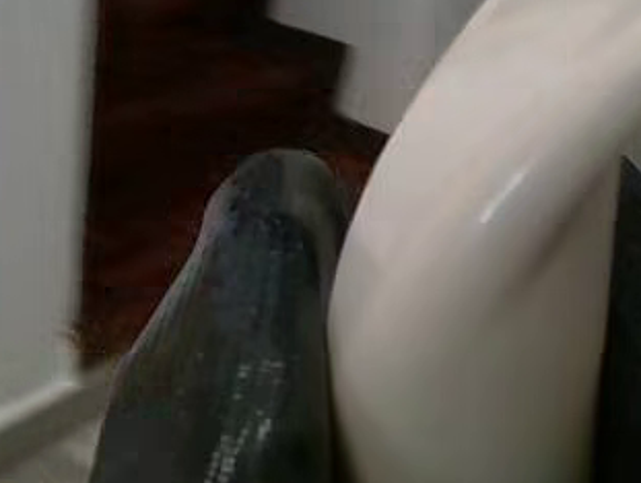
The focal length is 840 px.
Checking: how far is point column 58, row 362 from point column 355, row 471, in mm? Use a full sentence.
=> From point column 58, row 362 to point column 355, row 471 it is 1076 mm.
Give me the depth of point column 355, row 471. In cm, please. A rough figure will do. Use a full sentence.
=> Looking through the camera, point column 355, row 471 is about 6 cm away.
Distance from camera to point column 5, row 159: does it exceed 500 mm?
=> Yes.
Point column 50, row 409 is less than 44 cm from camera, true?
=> No.
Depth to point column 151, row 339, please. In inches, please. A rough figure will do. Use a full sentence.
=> The z-distance from the camera to point column 151, row 339 is 3 in.
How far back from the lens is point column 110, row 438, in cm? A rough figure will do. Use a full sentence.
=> Point column 110, row 438 appears at a camera distance of 6 cm.
